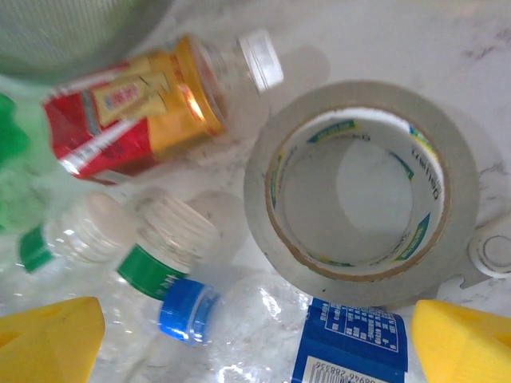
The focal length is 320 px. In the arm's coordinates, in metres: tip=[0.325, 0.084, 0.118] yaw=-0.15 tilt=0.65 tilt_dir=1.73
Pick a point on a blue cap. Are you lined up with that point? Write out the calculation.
Blue cap: pixel (188, 311)
Going straight down, the gripper lands at: (294, 283)
Gap right in the image ≈ -0.049 m
Gap up in the image ≈ -0.011 m
Image right, in the arm's axes = (cos(yaw), sin(yaw)) = (cos(-0.15), sin(-0.15)) = (0.989, -0.149)
Image up, in the arm's axes = (-sin(yaw), cos(yaw)) = (0.149, 0.989)
Move = gap right × image right + gap up × image up = -0.049 × (0.989, -0.149) + (-0.011) × (0.149, 0.989) = (-0.050, -0.004) m
New position = tip + move = (0.325, 0.084) + (-0.050, -0.004) = (0.275, 0.080) m
Length of the move = √((-0.050)² + (-0.004)²) = 0.050 m
Lined up (within 0.02 m)? 0.050 ≥ 0.02, so no
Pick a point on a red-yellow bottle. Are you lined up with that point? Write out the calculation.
Red-yellow bottle: pixel (136, 112)
Going straight down, the gripper lands at: (294, 283)
Gap right in the image ≈ -0.072 m
Gap up in the image ≈ 0.087 m
Image right, in the arm's axes = (cos(yaw), sin(yaw)) = (cos(-0.15), sin(-0.15)) = (0.989, -0.149)
Image up, in the arm's axes = (-sin(yaw), cos(yaw)) = (0.149, 0.989)
Move = gap right × image right + gap up × image up = -0.072 × (0.989, -0.149) + 0.087 × (0.149, 0.989) = (-0.058, 0.097) m
New position = tip + move = (0.325, 0.084) + (-0.058, 0.097) = (0.267, 0.181) m
Length of the move = √((-0.058)² + 0.097²) = 0.113 m
Lined up (within 0.02 m)? 0.113 ≥ 0.02, so no
